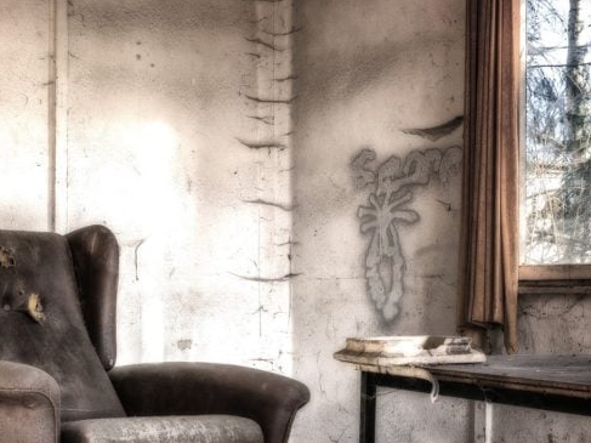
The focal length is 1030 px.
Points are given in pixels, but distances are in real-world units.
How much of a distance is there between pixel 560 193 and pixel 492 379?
1.77 metres

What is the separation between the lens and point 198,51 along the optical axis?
4349 millimetres

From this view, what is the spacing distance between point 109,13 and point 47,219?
2.84 feet

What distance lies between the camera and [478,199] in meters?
3.57

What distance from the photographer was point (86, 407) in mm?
3242

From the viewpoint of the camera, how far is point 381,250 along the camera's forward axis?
13.5ft

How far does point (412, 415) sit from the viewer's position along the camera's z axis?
13.0ft

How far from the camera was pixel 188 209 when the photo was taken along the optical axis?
4.26 meters

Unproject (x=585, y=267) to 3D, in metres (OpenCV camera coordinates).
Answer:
(0.98, 0.16, 3.46)

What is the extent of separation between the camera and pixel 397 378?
7.37ft

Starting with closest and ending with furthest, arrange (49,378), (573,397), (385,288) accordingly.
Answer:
(573,397) < (49,378) < (385,288)

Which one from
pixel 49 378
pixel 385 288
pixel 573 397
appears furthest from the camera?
pixel 385 288

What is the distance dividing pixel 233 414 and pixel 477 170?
1223mm

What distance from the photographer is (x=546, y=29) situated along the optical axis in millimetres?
3639

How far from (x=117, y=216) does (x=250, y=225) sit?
63 cm

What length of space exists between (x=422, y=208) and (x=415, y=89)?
47cm

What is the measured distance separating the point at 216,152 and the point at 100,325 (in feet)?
3.67

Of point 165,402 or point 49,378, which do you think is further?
point 165,402

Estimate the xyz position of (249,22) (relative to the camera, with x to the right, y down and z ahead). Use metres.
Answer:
(-0.20, -0.87, 4.51)

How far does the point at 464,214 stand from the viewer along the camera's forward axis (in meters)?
3.65

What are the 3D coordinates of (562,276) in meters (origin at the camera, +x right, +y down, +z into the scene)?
(0.92, 0.19, 3.52)

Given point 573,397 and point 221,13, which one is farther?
point 221,13

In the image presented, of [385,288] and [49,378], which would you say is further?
[385,288]
